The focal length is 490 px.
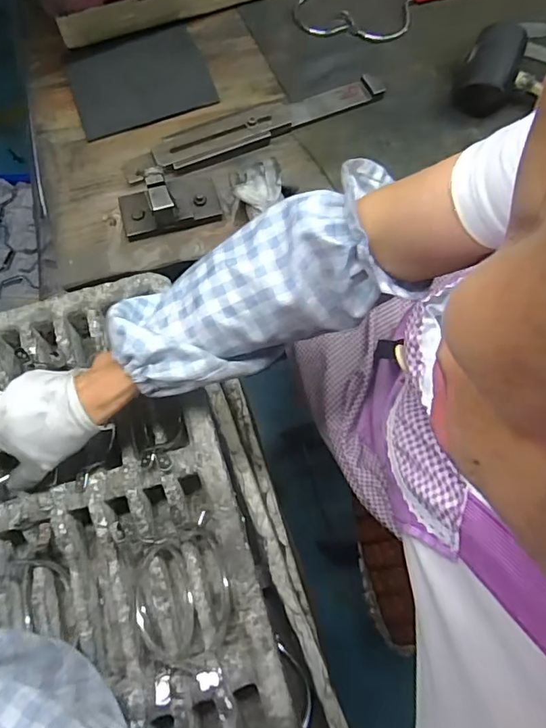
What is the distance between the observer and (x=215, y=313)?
38.7 centimetres

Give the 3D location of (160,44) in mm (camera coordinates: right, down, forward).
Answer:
(-180, -516, 717)

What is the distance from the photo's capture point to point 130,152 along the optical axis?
0.667 m

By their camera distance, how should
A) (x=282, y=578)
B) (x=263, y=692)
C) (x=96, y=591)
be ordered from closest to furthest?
(x=263, y=692)
(x=96, y=591)
(x=282, y=578)

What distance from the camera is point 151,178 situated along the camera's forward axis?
58.5cm

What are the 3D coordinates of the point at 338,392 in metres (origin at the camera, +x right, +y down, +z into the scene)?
(0.081, 0.031, 0.669)

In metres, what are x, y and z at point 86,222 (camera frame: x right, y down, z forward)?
(-0.259, -0.199, 0.640)

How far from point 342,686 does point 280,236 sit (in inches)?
40.53

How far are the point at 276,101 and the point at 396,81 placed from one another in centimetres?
18.9

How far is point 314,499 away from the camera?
1.370 m

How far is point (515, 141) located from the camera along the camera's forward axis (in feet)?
0.914

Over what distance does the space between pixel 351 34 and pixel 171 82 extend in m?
0.310

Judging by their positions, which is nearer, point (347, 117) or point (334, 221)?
point (334, 221)

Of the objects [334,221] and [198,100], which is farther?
[198,100]

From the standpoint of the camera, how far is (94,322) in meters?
0.469

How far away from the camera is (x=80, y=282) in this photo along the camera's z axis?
0.616 metres

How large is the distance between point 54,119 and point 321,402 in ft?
1.882

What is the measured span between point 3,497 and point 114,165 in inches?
18.16

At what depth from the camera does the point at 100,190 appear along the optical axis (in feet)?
2.158

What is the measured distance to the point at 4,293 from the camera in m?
1.233

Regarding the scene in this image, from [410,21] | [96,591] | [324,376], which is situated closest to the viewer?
[96,591]

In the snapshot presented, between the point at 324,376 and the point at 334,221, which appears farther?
the point at 324,376

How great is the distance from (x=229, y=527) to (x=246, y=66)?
26.81 inches
